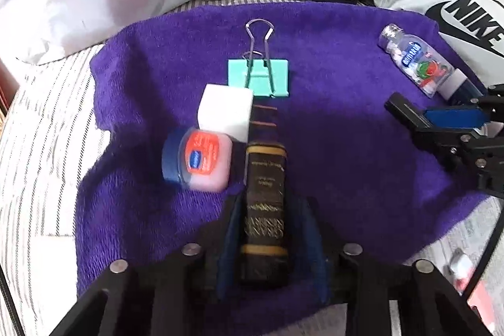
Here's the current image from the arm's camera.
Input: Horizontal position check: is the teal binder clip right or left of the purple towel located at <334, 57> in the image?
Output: left
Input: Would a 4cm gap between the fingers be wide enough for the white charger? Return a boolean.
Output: true
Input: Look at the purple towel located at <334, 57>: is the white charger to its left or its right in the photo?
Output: left
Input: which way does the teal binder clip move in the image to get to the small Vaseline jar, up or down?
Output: down
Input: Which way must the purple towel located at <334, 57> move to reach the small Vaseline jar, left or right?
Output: left
